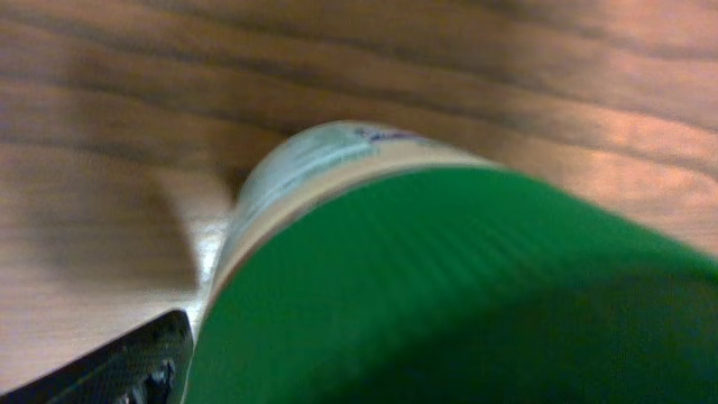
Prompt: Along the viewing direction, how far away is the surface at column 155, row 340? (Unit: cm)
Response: 8.2 cm

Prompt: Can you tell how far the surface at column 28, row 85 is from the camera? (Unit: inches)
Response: 3.2 in

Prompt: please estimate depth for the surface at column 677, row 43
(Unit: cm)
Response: 11.7 cm

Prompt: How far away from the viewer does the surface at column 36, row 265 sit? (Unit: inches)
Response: 3.6 in

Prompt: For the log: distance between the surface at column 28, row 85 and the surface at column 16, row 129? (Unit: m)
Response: 0.011 m

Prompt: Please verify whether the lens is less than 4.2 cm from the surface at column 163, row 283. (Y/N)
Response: N

